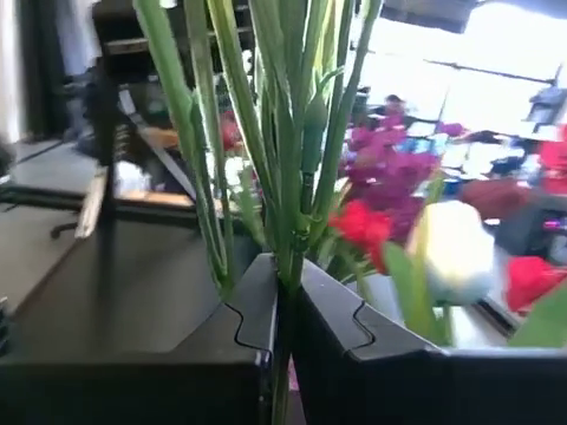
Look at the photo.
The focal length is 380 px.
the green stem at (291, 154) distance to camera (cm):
9.1
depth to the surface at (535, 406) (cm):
3.8
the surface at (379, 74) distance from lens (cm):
407.7
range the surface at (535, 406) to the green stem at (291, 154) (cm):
6.6
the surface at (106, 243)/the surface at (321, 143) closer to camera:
surface at (321, 143)
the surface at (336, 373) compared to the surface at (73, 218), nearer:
surface at (336, 373)
